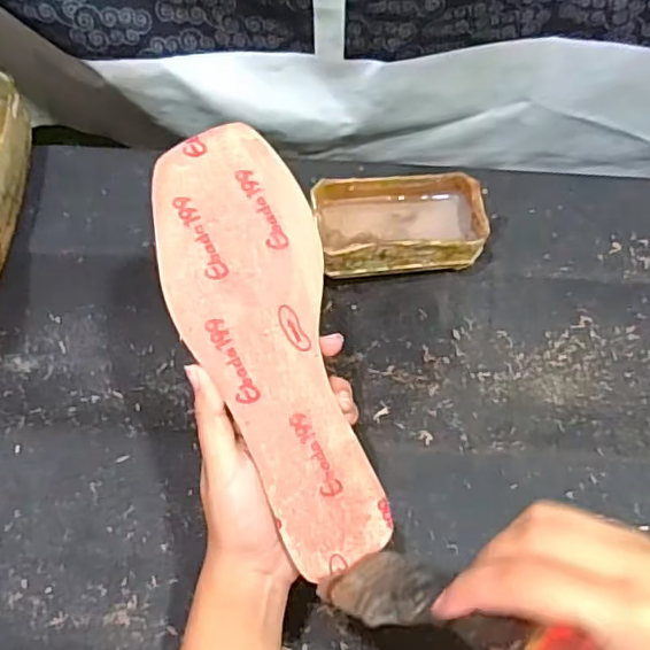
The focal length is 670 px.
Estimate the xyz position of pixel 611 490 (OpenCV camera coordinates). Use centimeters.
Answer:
(19.0, 11.0, 44.6)

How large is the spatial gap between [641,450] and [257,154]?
1.075ft

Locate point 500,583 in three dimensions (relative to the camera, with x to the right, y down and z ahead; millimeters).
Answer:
(64, 95, 246)

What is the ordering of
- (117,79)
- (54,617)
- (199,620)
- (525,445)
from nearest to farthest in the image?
(199,620)
(54,617)
(525,445)
(117,79)

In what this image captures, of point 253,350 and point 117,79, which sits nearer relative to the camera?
point 253,350

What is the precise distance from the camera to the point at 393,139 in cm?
80.3

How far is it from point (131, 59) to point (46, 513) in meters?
0.438

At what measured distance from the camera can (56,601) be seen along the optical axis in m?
0.416

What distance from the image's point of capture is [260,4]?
0.624 meters

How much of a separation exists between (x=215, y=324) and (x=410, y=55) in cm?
43.7

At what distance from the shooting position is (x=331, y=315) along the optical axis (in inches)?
20.40

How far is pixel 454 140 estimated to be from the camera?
2.634ft

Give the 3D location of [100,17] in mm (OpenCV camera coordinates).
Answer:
(-208, -284, 621)

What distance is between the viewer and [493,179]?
0.545 metres

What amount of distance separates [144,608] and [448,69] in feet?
1.874

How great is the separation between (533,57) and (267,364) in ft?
1.663

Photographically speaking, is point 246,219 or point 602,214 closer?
point 246,219

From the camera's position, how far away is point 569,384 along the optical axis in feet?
1.667

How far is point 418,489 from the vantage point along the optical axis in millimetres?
445

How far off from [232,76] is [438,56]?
0.208 metres

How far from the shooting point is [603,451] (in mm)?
462

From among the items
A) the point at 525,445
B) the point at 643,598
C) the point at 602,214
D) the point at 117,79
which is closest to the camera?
the point at 643,598

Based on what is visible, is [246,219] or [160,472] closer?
[246,219]
